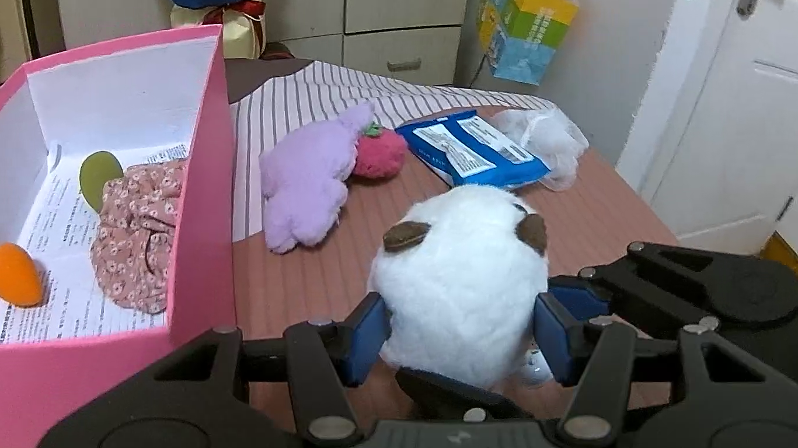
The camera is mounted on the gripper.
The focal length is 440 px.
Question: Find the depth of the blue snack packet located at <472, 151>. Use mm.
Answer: 352 millimeters.

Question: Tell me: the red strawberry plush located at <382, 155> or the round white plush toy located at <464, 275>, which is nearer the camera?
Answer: The round white plush toy.

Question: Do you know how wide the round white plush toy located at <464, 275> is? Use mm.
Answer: Roughly 61 millimeters.

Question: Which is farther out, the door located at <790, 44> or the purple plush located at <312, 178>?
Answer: That's the door.

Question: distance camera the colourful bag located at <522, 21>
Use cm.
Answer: It's about 75.3 centimeters away.

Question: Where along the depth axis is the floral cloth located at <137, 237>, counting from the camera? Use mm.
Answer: About 215 millimeters from the camera.

